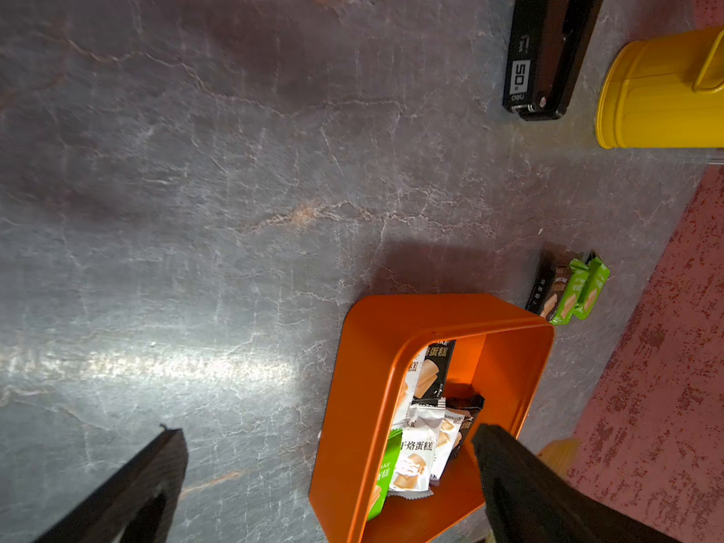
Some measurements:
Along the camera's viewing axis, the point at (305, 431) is 22.5 cm out.
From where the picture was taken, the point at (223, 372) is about 17.2 cm away.
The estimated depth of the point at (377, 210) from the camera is 20.3 cm.
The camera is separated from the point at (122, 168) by 11.8 cm.
